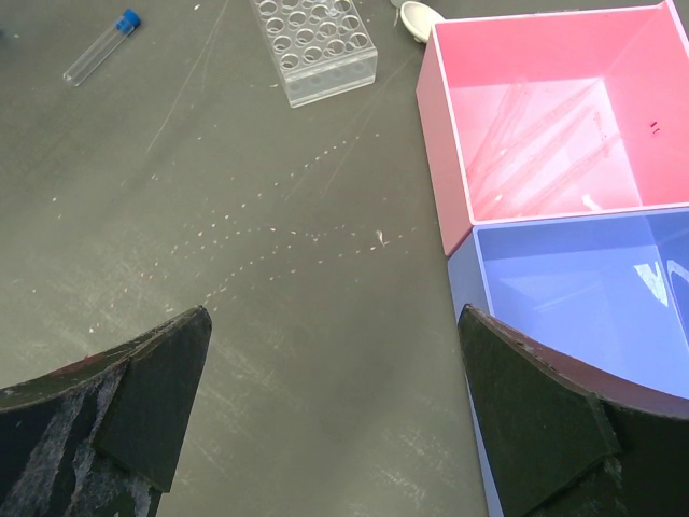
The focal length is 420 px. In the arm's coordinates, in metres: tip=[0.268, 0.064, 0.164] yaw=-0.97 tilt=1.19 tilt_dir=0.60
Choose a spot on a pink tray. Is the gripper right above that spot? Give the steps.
Pink tray: at (556, 112)
Going straight down, the gripper lands at: (333, 359)
Error right in the picture ≈ 0.181 m
Error up in the picture ≈ 0.199 m
Picture right, in the arm's axes = (cos(yaw), sin(yaw)) = (cos(-0.97), sin(-0.97)) = (0.565, -0.825)
Picture up, in the arm's axes = (-sin(yaw), cos(yaw)) = (0.825, 0.565)
Move = error right × picture right + error up × picture up = 0.181 × (0.565, -0.825) + 0.199 × (0.825, 0.565) = (0.266, -0.037) m
New position = tip + move = (0.268, 0.064) + (0.266, -0.037) = (0.534, 0.027) m
Length of the move = √(0.266² + (-0.037)²) = 0.269 m
Lined up (within 0.02 m)? 0.269 ≥ 0.02, so no
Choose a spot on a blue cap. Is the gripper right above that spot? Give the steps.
Blue cap: at (130, 21)
Going straight down, the gripper lands at: (333, 359)
Error right in the picture ≈ -0.181 m
Error up in the picture ≈ 0.285 m
Picture right, in the arm's axes = (cos(yaw), sin(yaw)) = (cos(-0.97), sin(-0.97)) = (0.565, -0.825)
Picture up, in the arm's axes = (-sin(yaw), cos(yaw)) = (0.825, 0.565)
Move = error right × picture right + error up × picture up = -0.181 × (0.565, -0.825) + 0.285 × (0.825, 0.565) = (0.133, 0.310) m
New position = tip + move = (0.268, 0.064) + (0.133, 0.310) = (0.401, 0.374) m
Length of the move = √(0.133² + 0.310²) = 0.337 m
Lined up (within 0.02 m)? 0.337 ≥ 0.02, so no
